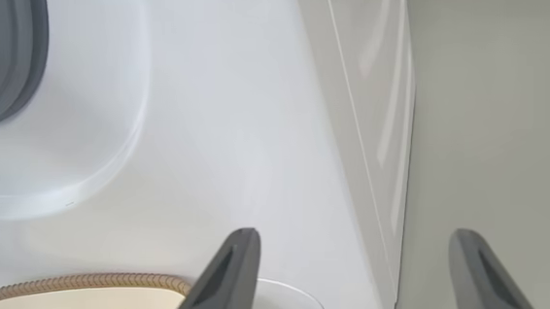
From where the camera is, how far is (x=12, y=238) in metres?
0.435

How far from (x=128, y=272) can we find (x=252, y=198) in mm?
183

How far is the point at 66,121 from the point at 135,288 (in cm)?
16.9

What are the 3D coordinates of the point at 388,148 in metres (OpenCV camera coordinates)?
(0.099, -0.005, 0.399)

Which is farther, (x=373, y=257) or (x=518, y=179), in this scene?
(x=518, y=179)

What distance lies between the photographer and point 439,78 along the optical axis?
0.658 meters

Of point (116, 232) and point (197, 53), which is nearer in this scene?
point (197, 53)

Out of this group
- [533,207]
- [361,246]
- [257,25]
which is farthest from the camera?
[533,207]

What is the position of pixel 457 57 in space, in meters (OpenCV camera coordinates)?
(0.274, -0.144, 0.681)

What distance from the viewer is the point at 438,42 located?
0.722 meters

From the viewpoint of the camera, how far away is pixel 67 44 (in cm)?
28.3

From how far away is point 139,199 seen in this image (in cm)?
34.5

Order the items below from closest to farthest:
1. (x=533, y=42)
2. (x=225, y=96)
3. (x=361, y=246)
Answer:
(x=225, y=96)
(x=361, y=246)
(x=533, y=42)

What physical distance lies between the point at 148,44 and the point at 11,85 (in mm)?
123

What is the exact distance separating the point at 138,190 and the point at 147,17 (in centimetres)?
14.1

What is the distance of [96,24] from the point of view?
0.869 feet

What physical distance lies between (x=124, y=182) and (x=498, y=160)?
407 mm

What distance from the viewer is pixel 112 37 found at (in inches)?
10.54

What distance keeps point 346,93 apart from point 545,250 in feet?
0.994

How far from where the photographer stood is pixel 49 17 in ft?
0.898

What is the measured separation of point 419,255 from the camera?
0.473m

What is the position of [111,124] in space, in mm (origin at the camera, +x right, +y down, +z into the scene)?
(-102, -18, 318)

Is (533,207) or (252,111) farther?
(533,207)
